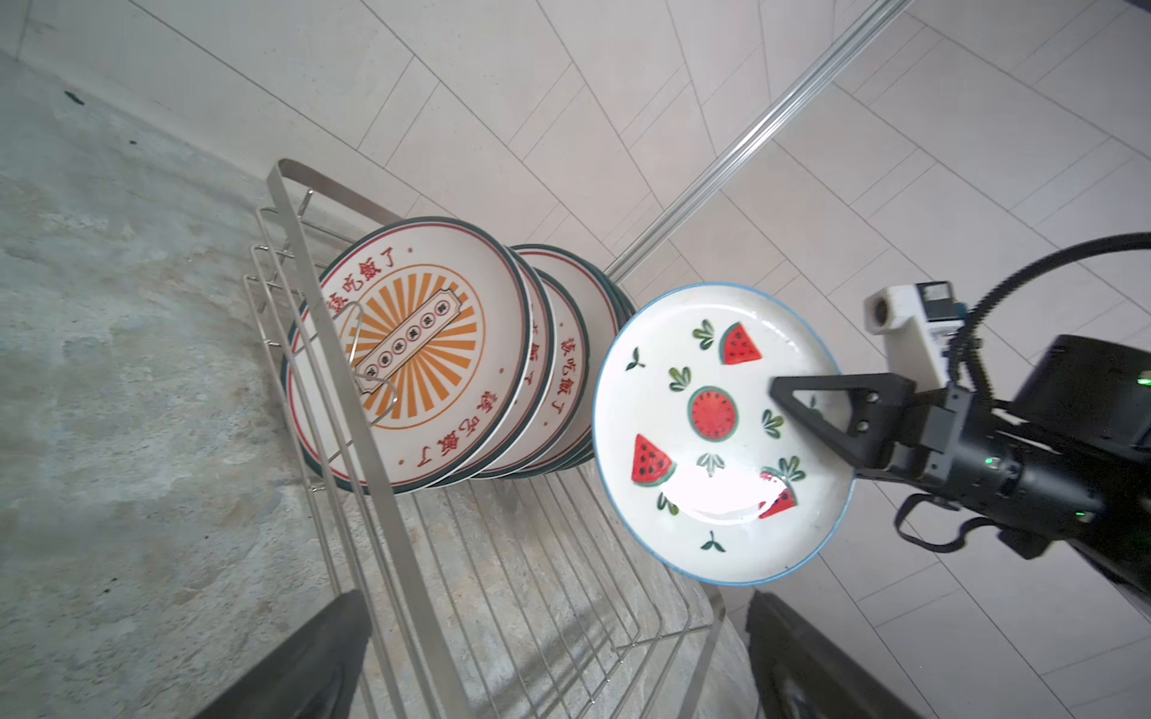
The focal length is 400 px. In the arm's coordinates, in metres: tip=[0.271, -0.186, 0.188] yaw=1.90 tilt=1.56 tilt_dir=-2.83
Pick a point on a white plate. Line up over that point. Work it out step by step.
White plate: pixel (545, 258)
Going straight down, the gripper lands: below the image
Gap right in the image ≈ -0.009 m
Gap up in the image ≈ 0.319 m
Image right, in the arm's axes = (cos(yaw), sin(yaw)) = (cos(1.90), sin(1.90)) = (-0.323, 0.946)
Image up, in the arm's axes = (-sin(yaw), cos(yaw)) = (-0.946, -0.323)
Move = gap right × image right + gap up × image up = -0.009 × (-0.323, 0.946) + 0.319 × (-0.946, -0.323) = (-0.299, -0.112) m
New position = tip + move = (0.271, -0.186) + (-0.299, -0.112) = (-0.028, -0.298) m
Distance to move = √((-0.299)² + (-0.112)²) = 0.319 m
Lined up to begin with (within 0.02 m)? 0.319 ≥ 0.02, so no
